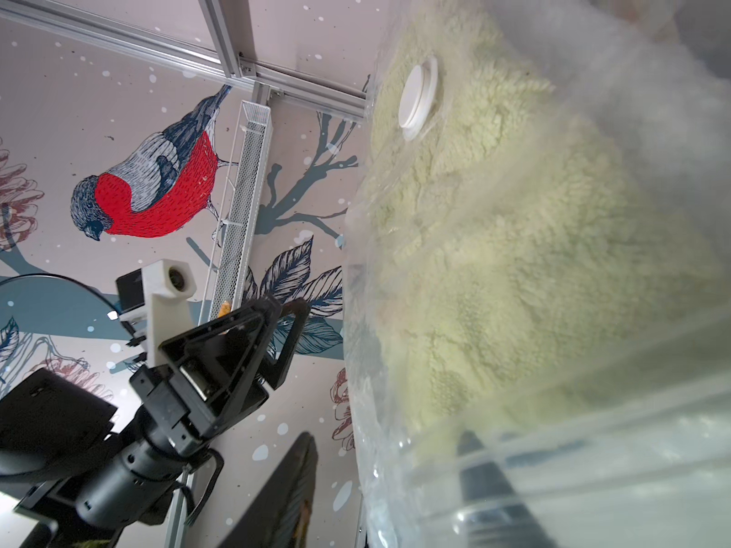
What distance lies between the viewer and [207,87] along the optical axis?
2.213ft

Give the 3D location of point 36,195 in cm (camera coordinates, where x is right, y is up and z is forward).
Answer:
(-62.5, 13.9, 61.6)

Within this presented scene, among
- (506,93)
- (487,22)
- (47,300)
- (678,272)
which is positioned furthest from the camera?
(47,300)

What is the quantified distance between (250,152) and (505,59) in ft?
1.986

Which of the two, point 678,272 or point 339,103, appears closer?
point 678,272

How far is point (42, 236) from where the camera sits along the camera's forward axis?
2.023 feet

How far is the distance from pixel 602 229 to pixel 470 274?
0.051 metres

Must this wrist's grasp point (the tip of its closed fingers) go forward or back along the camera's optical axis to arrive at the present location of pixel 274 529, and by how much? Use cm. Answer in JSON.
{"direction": "back", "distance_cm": 3.2}

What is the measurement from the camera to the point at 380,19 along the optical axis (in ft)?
1.708

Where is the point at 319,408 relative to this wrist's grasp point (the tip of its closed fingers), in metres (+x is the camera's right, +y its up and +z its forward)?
(-0.108, -0.232, 0.604)

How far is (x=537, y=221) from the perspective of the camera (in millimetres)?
100

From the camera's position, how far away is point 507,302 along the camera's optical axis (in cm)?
10.7

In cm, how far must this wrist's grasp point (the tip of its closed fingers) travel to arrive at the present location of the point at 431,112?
17.9

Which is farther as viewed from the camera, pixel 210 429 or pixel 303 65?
pixel 303 65

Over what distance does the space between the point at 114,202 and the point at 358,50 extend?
0.562m

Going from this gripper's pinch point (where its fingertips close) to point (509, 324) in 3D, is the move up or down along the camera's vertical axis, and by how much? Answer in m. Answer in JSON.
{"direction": "up", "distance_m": 0.033}

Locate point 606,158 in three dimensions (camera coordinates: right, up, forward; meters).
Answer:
(0.069, 0.031, 0.084)

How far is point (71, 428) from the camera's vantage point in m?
0.228

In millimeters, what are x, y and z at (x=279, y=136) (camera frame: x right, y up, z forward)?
(-193, 291, 705)

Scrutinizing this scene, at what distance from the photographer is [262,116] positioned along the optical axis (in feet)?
1.986

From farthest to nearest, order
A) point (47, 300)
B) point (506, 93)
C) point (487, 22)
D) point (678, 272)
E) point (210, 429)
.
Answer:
point (47, 300)
point (210, 429)
point (487, 22)
point (506, 93)
point (678, 272)

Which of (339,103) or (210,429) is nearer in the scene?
(210,429)

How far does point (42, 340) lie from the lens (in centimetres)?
61.2

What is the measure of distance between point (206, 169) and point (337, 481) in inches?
27.80

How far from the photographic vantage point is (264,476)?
2.218 ft

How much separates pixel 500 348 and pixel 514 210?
4.6cm

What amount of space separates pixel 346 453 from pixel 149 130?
2.540 ft
